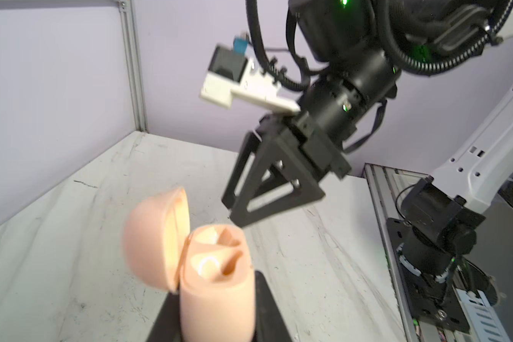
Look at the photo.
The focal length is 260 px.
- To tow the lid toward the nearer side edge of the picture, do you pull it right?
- No.
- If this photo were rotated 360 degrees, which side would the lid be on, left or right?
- Left.
